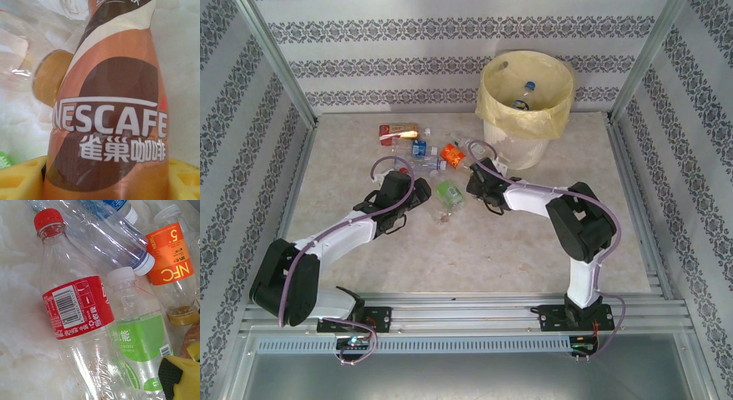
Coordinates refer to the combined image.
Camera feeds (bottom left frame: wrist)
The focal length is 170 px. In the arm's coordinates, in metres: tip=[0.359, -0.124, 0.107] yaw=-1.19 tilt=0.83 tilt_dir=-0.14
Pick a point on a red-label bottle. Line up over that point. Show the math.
Red-label bottle: at (76, 307)
Going straight down, the gripper lands at: (34, 353)
Gap right in the image ≈ 0.016 m
Gap up in the image ≈ 0.041 m
Image right, in the arm's axes = (cos(yaw), sin(yaw)) = (cos(-1.19), sin(-1.19)) = (0.372, -0.928)
Image up, in the arm's axes = (-sin(yaw), cos(yaw)) = (0.928, 0.372)
Move = gap right × image right + gap up × image up = 0.016 × (0.372, -0.928) + 0.041 × (0.928, 0.372) = (0.044, 0.000) m
Goal = tip + move = (0.359, -0.124) + (0.044, 0.000) = (0.403, -0.124) m
Length of the move = √(0.044² + 0.000²) = 0.044 m
Lined up before moving (within 0.02 m)? 0.044 ≥ 0.02, so no
